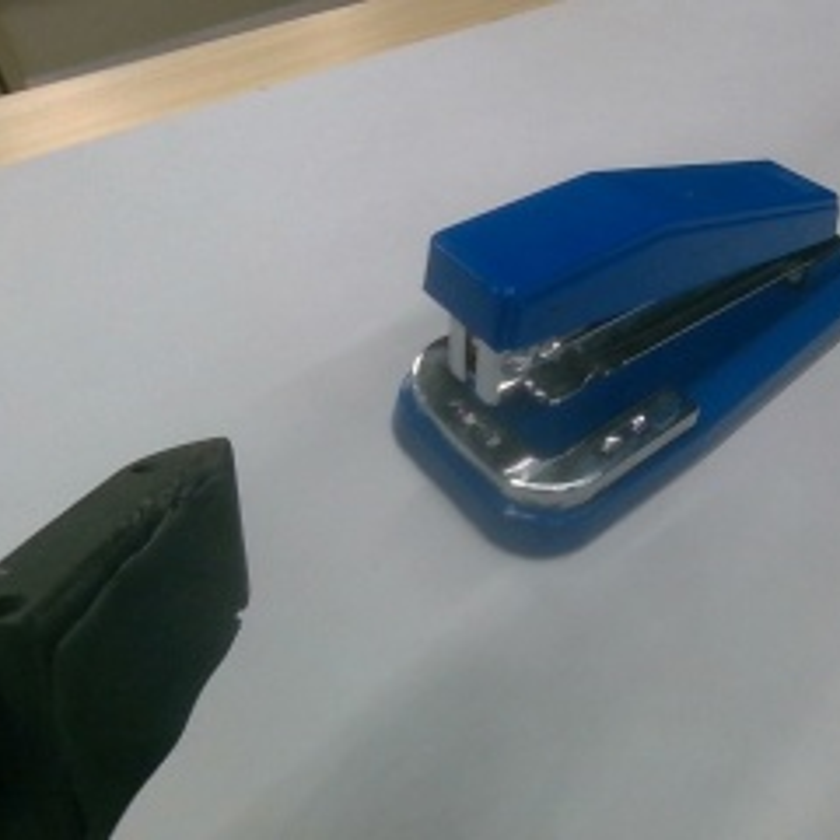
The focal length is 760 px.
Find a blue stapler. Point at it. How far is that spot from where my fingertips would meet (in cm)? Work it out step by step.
Where the fingertips would meet: pixel (576, 470), depth ~ 11.4 cm
Blue stapler: pixel (649, 288), depth ~ 15.1 cm
Forward = object depth - fingertip depth = 15.1 - 11.4 = 3.7 cm
Right of the fingertips ~ 1.8 cm
Down from the fingertips ~ -3.4 cm
Total distance = sqrt(forward**2 + right**2 + down**2) = sqrt(3.7**2 + 1.8**2 + (-3.4)**2) = 5.3 cm
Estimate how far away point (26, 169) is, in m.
0.244
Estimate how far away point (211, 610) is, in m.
0.082
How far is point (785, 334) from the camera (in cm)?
19.0
